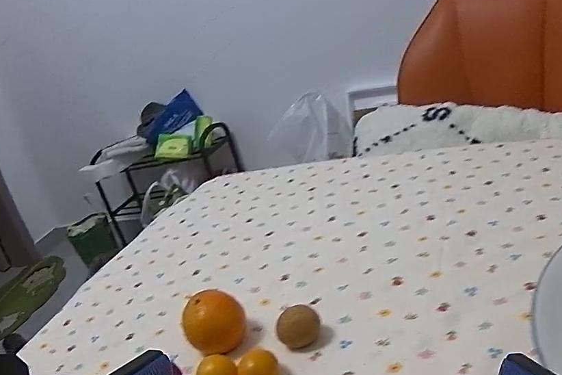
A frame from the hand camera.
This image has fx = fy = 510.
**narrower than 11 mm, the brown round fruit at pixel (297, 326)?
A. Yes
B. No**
B

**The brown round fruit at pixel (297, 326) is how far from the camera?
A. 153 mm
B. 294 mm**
B

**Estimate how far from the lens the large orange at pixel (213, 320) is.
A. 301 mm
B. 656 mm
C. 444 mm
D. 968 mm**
A

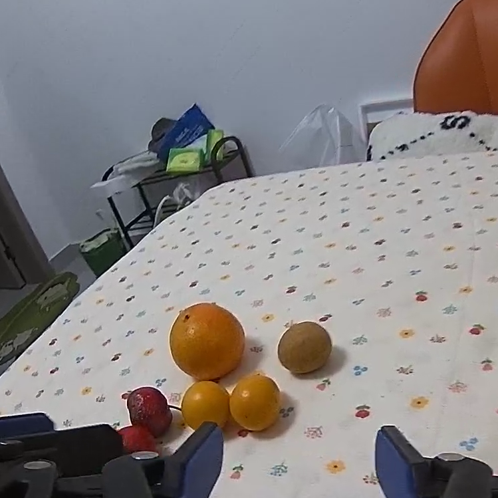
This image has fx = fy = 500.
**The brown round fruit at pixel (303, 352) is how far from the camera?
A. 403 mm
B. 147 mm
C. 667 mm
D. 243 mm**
D

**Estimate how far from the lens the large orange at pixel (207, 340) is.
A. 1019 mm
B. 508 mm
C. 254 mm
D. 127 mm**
C

